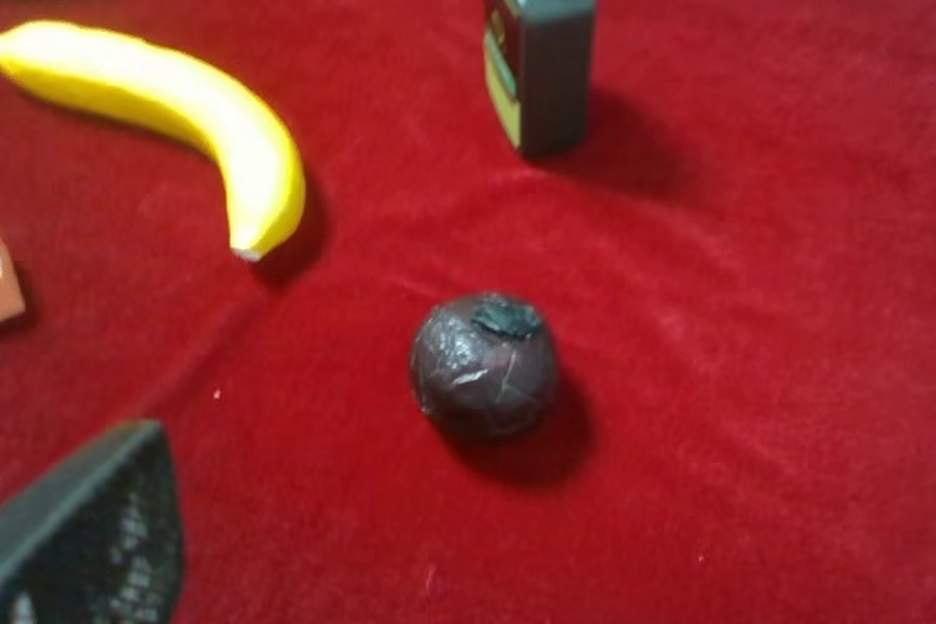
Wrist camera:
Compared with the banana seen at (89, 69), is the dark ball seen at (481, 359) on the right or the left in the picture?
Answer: right
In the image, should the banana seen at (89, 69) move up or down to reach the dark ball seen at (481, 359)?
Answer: down
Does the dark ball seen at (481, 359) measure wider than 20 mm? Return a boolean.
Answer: true
